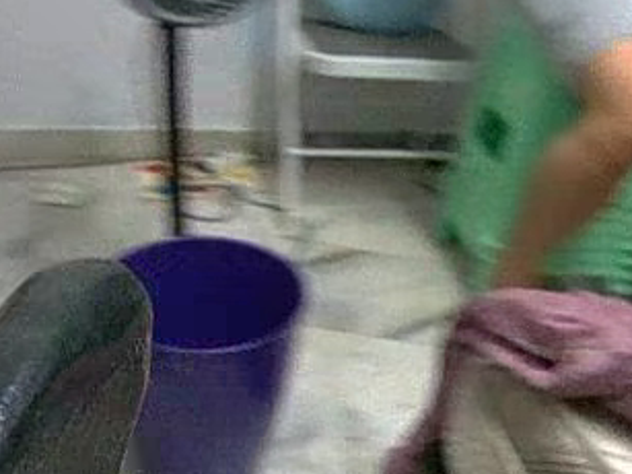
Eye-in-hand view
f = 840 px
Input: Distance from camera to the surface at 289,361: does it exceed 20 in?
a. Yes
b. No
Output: a. Yes
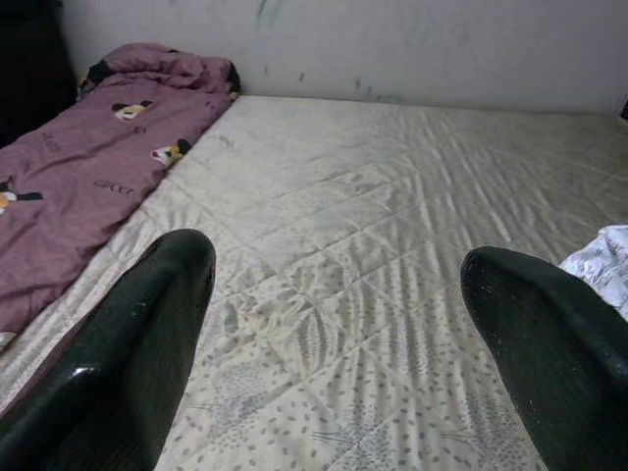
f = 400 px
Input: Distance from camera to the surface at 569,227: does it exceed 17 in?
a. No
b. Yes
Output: b. Yes
